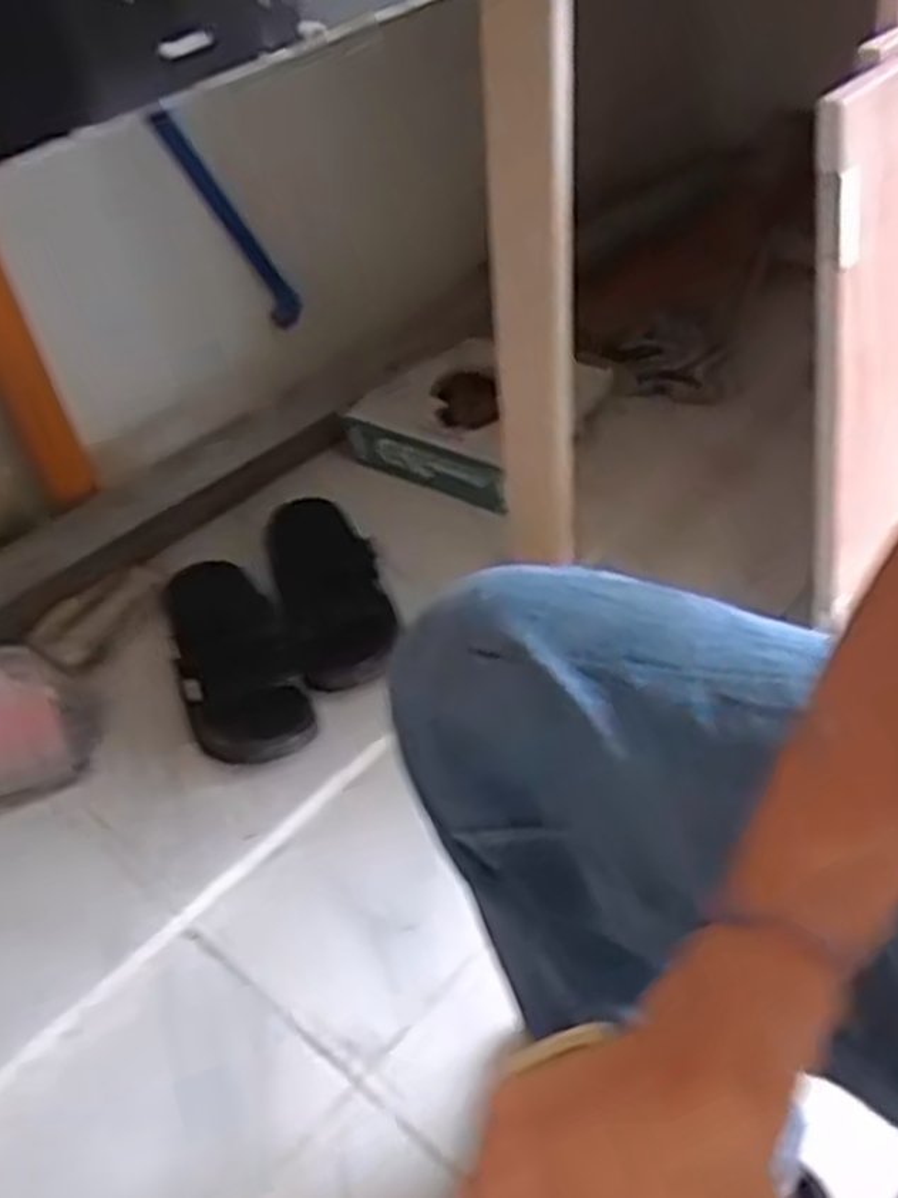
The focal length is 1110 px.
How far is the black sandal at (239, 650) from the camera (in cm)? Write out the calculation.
Endpoints: (194, 562), (267, 762)
Physical span ≈ 19.8 cm
Span in the image = √((267 - 194)² + (762 - 562)²) = 213 px
Depth = focal length × physical span / span in the image = 1110 × 19.8 / 213 = 103.2 cm
